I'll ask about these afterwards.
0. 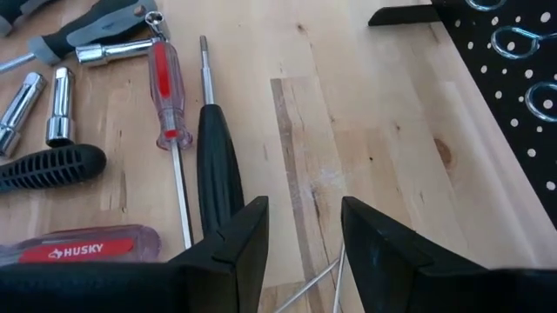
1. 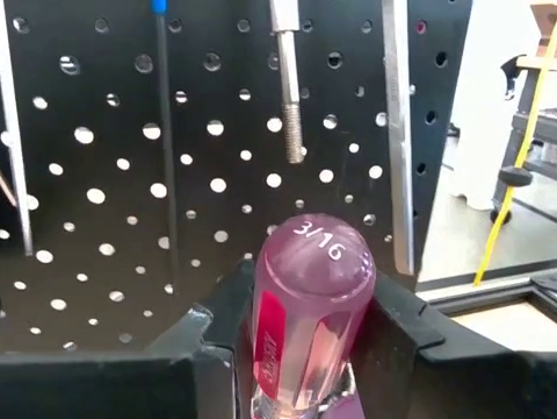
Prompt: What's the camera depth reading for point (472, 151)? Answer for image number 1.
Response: 263.6 centimetres

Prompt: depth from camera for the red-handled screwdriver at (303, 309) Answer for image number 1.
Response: 7.2 centimetres

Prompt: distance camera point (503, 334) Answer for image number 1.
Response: 45.8 centimetres

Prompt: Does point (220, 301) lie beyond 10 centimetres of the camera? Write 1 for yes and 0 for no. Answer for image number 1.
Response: 0

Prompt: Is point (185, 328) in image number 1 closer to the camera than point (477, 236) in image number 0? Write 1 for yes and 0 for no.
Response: 1

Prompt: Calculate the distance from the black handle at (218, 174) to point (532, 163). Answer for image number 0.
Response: 22.5 centimetres

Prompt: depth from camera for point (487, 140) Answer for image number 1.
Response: 248.7 centimetres

